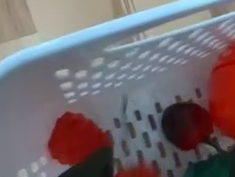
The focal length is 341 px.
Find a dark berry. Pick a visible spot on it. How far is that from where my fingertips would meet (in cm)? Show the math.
Where the fingertips would meet: at (178, 163), depth ≈ 11.0 cm
Dark berry: at (184, 124), depth ≈ 15.7 cm
Ahead = object depth - fingertip depth = 15.7 - 11.0 = 4.7 cm
Right of the fingertips ≈ 0.7 cm
Down from the fingertips ≈ -0.9 cm
Distance = √(ahead² + right² + down²) = √(4.7² + 0.7² + (-0.9)²) = 4.8 cm
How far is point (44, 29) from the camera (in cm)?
16.7
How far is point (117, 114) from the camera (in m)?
0.164
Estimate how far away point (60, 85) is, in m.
0.113
